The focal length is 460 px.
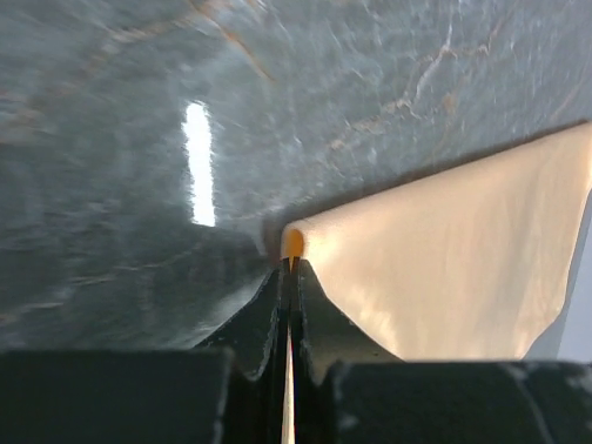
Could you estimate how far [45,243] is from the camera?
10.0cm

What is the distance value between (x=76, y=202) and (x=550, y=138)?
361mm

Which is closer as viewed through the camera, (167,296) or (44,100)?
(44,100)

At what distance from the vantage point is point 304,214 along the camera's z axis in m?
0.163

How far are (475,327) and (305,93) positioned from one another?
25.5 cm

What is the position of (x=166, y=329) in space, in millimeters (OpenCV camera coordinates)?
(-37, 30, 131)

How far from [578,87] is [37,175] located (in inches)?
17.43

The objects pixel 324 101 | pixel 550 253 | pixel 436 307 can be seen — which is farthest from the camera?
pixel 550 253

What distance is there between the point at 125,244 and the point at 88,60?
0.044 metres

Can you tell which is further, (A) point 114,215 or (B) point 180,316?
(B) point 180,316

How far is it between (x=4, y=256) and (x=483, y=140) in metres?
0.248

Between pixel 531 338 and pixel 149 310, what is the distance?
49.0 cm

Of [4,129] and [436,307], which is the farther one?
[436,307]

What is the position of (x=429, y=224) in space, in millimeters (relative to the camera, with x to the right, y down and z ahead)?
(68, 1, 234)

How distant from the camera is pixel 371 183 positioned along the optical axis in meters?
0.190

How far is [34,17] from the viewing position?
8.7 centimetres

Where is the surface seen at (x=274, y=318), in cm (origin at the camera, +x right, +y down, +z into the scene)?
(-0.4, 2.0, 9.5)

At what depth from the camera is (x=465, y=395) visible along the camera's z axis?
1.27 inches

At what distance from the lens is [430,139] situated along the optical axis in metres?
0.218

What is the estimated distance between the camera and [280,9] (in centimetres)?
13.1

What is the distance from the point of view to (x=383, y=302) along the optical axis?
220mm

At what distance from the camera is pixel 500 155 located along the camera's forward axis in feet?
0.951

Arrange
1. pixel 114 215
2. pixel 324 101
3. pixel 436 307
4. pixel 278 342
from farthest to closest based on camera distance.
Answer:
pixel 436 307 → pixel 324 101 → pixel 114 215 → pixel 278 342
